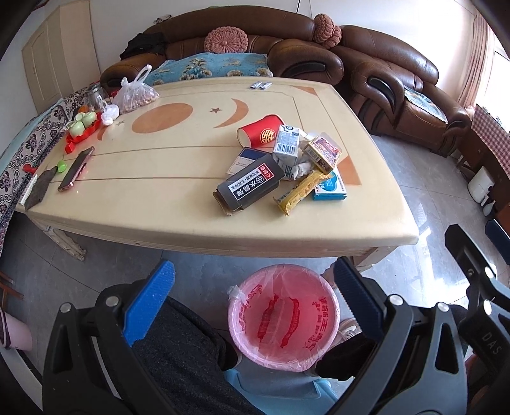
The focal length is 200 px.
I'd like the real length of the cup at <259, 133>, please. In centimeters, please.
10.2 centimeters.

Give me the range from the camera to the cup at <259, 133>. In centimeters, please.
37.1 centimeters.

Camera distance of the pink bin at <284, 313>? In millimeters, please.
601 millimeters.

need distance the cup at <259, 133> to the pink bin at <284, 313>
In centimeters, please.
57.1 centimeters.

